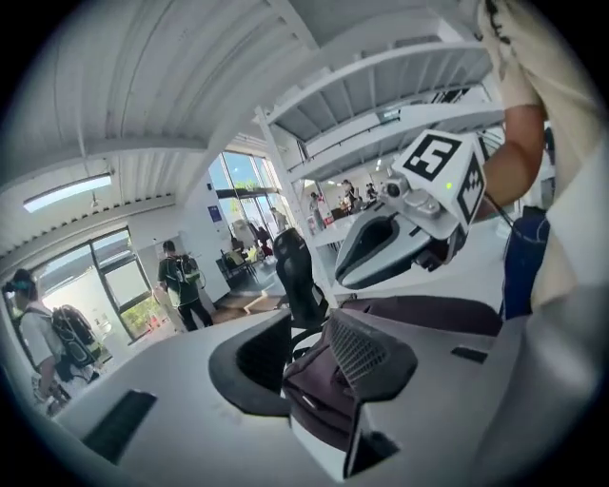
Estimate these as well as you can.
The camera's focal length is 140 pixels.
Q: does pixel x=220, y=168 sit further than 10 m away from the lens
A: no
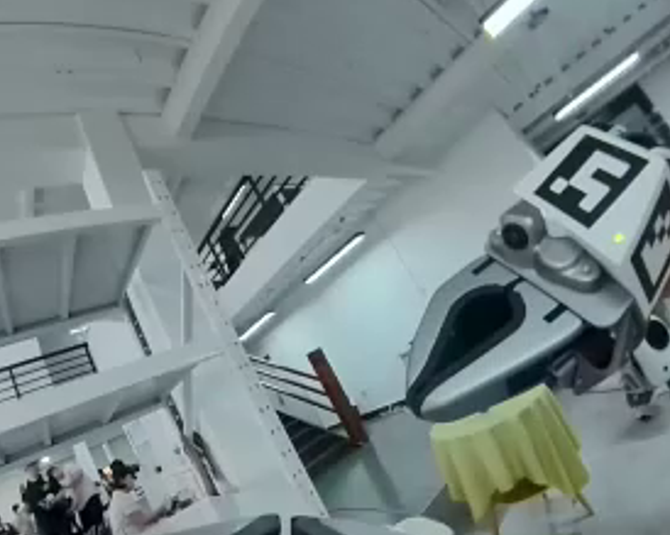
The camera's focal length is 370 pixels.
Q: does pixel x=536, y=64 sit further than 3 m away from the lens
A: yes
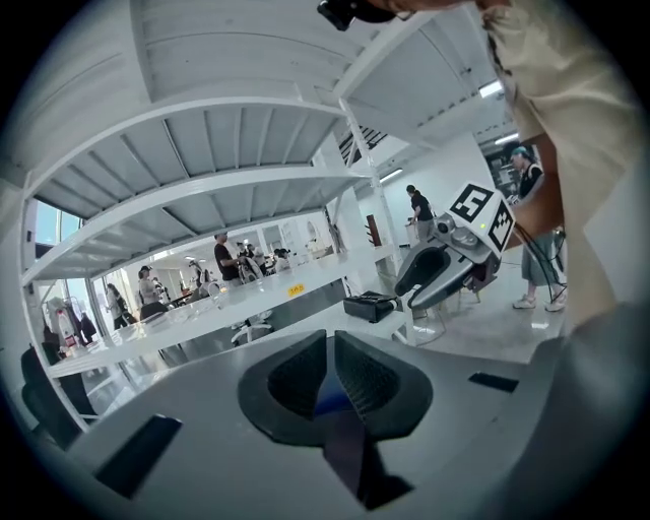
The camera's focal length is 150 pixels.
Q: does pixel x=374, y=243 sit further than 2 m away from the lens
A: yes
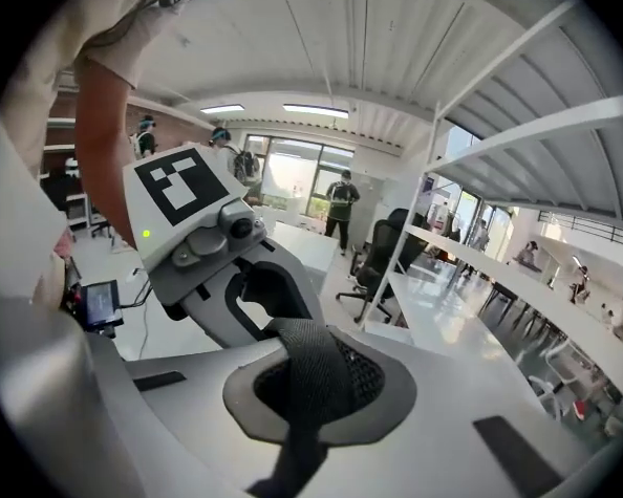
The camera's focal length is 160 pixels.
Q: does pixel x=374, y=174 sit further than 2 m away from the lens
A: yes
